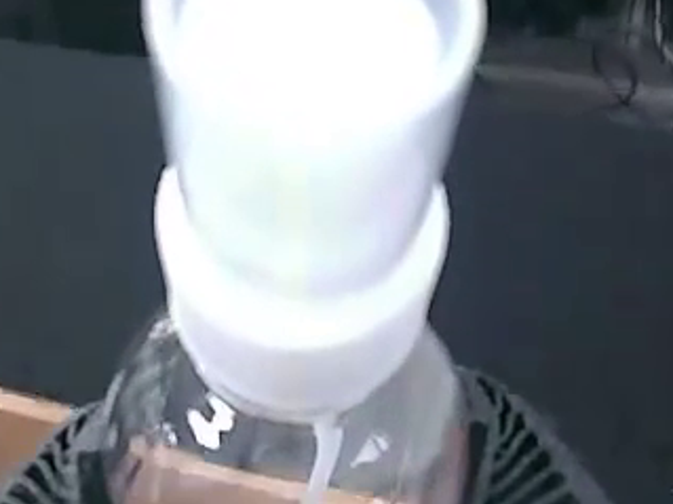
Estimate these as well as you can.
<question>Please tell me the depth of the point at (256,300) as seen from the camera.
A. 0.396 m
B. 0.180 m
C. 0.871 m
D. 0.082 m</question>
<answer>D</answer>
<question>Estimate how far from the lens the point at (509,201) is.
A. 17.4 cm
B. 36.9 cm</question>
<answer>B</answer>
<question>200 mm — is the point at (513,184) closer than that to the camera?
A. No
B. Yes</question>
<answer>A</answer>
